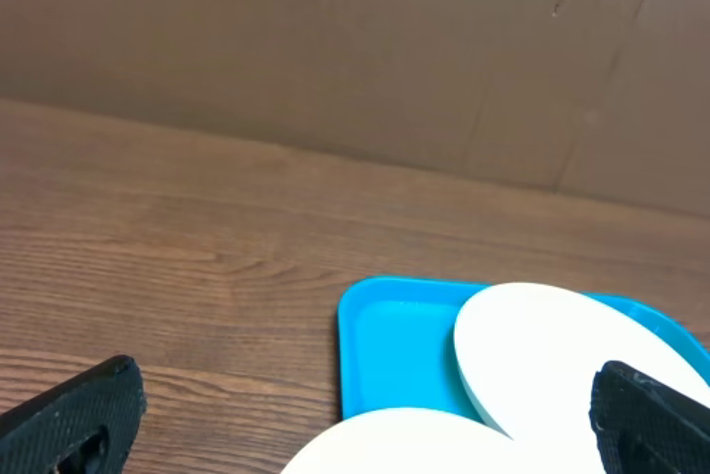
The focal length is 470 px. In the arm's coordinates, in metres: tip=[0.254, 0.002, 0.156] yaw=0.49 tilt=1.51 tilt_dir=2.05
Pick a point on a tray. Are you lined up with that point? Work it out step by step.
Tray: pixel (380, 322)
Going straight down, the gripper lands: below the picture
Offset right in the picture ~ 0.045 m
Offset up in the picture ~ 0.201 m
Picture right, in the arm's axes = (cos(yaw), sin(yaw)) = (cos(0.49), sin(0.49)) = (0.882, 0.471)
Picture up, in the arm's axes = (-sin(yaw), cos(yaw)) = (-0.471, 0.882)
Move = offset right * picture right + offset up * picture up = 0.045 * (0.882, 0.471) + 0.201 * (-0.471, 0.882) = (-0.055, 0.198) m
Goal = tip + move = (0.254, 0.002) + (-0.055, 0.198) = (0.199, 0.200) m
Distance to move = sqrt((-0.055)**2 + 0.198**2) = 0.205 m
Lined up (within 0.02 m)? 0.205 >= 0.02, so no
